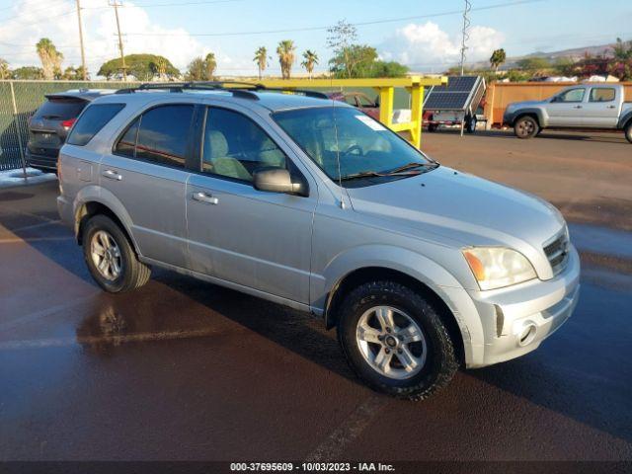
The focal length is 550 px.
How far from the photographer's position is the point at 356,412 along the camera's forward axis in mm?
3371

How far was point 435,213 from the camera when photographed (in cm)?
336

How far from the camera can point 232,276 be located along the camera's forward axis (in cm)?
420

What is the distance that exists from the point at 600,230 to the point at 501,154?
9102mm

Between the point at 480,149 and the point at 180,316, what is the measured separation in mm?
14700

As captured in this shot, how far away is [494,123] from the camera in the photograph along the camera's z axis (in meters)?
28.5

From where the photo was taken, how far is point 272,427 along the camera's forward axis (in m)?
3.22

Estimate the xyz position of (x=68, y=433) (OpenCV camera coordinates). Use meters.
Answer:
(-1.43, 1.13, 3.17)

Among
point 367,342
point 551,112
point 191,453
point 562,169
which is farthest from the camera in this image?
point 551,112

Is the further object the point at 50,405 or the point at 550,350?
the point at 550,350

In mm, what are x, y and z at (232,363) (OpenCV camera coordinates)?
(-605, 921, 3979)

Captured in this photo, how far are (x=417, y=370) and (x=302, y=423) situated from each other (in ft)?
2.53

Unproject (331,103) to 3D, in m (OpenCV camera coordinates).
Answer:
(0.13, -1.14, 4.68)

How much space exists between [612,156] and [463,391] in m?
14.4

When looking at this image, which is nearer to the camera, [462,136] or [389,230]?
[389,230]

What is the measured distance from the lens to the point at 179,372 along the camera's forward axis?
3857 millimetres

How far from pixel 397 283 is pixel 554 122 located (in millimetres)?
19605

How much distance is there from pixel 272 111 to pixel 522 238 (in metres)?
2.00

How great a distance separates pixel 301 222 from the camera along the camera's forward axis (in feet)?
12.0

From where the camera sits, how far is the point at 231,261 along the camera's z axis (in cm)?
413

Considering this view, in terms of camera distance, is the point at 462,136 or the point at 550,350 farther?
the point at 462,136

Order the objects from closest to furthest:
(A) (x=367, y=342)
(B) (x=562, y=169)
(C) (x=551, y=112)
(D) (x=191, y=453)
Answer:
(D) (x=191, y=453)
(A) (x=367, y=342)
(B) (x=562, y=169)
(C) (x=551, y=112)

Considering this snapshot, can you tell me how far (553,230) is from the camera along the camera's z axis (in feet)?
11.6
